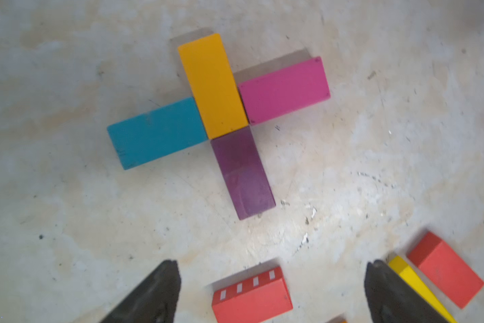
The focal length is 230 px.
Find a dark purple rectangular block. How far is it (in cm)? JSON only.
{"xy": [234, 147], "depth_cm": 15.7}
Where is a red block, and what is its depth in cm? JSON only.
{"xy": [433, 256], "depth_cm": 18.1}
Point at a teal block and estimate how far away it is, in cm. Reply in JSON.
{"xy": [164, 130], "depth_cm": 15.0}
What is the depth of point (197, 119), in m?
0.151
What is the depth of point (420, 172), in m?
0.186
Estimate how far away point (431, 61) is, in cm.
17.6
